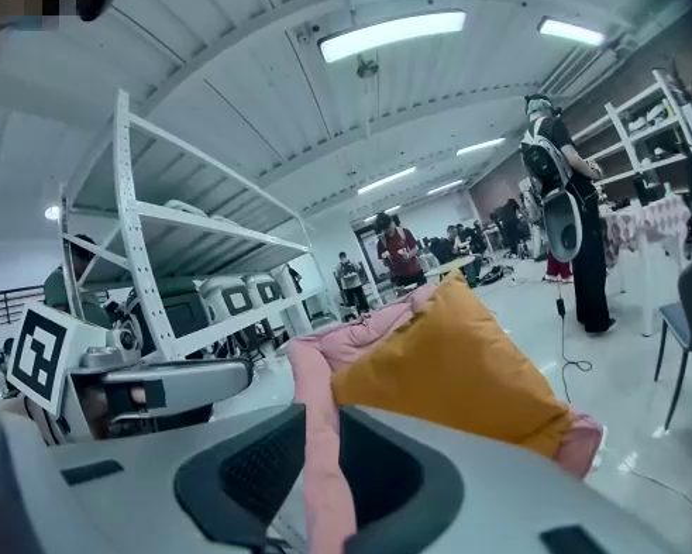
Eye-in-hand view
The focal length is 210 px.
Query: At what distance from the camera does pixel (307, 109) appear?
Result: 2.14 m
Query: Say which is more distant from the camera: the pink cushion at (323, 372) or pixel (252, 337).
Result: pixel (252, 337)
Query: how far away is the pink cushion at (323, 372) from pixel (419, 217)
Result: 5.74 m
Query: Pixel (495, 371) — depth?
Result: 0.34 m
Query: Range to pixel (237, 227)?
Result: 0.98 m
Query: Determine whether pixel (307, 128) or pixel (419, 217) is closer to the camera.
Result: pixel (307, 128)
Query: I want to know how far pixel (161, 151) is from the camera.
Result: 0.70 m
